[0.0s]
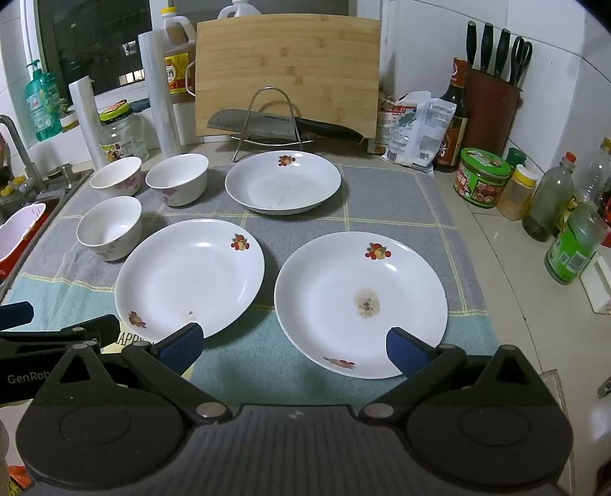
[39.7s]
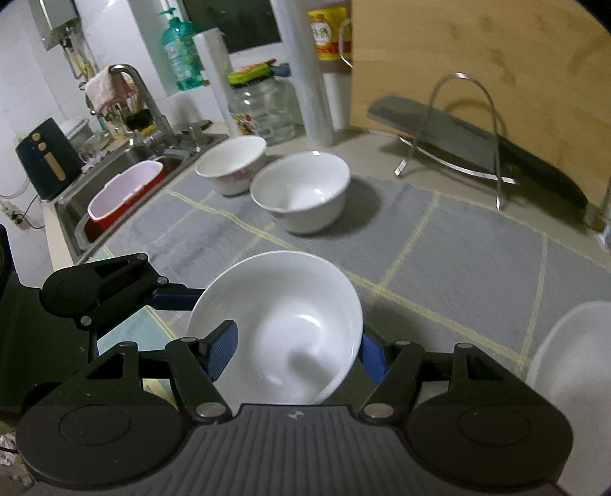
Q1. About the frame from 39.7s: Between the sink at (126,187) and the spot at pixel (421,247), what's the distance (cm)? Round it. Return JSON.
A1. {"answer_cm": 66}

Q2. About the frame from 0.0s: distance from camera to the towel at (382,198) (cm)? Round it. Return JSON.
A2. {"answer_cm": 43}

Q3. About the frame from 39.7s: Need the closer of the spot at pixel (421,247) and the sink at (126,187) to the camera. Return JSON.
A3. {"answer": "spot at pixel (421,247)"}

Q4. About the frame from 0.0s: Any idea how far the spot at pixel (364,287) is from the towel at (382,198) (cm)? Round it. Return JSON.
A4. {"answer_cm": 19}

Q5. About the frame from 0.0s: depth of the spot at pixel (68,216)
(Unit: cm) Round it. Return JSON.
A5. {"answer_cm": 43}

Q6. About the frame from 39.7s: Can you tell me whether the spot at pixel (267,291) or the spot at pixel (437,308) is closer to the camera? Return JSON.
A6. {"answer": "spot at pixel (267,291)"}

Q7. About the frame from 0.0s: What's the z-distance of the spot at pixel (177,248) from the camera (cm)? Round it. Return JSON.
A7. {"answer_cm": 35}

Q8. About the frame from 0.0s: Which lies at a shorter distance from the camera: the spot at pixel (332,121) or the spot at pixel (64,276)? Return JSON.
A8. {"answer": "spot at pixel (64,276)"}

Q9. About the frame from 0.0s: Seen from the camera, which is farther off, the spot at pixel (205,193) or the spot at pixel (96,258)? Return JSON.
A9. {"answer": "spot at pixel (205,193)"}

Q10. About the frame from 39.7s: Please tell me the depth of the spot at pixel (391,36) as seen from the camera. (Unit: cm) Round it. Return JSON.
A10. {"answer_cm": 25}

